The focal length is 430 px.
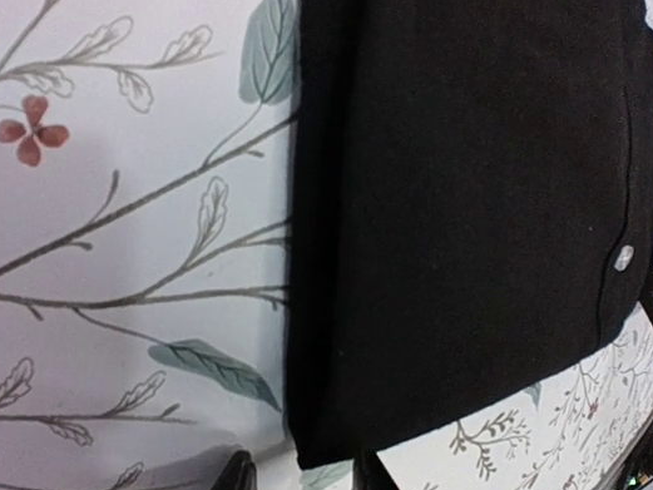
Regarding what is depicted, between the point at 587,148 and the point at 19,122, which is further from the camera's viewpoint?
the point at 587,148

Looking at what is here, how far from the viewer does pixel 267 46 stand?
0.271 ft

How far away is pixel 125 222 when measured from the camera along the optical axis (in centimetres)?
7.2

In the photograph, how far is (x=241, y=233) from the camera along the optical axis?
0.280ft

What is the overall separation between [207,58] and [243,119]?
0.015 meters

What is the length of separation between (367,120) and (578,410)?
23.1 cm

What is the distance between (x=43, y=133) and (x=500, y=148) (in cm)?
11.5

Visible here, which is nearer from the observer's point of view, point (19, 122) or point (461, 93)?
point (19, 122)

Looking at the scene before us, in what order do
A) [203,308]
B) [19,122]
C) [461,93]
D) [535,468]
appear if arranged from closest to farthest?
[19,122] < [203,308] < [461,93] < [535,468]

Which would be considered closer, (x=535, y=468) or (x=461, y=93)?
(x=461, y=93)

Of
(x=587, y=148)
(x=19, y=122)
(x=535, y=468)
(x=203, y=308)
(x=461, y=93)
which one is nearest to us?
(x=19, y=122)

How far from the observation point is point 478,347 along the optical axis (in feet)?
0.422

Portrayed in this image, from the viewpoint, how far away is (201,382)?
84 millimetres

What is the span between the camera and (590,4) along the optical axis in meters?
0.140

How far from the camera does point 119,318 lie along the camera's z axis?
7.3cm

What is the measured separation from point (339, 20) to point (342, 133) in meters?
0.027

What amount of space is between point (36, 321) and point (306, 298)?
5.7 centimetres

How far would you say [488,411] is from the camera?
5.96 inches

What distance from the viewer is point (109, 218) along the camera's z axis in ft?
0.230

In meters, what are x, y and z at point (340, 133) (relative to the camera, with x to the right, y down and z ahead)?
(0.003, -0.025, 0.093)

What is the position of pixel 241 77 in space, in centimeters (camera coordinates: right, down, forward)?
(-1.7, -3.4, 8.1)

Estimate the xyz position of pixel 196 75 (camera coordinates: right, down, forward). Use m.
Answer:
(-0.025, -0.033, 0.075)
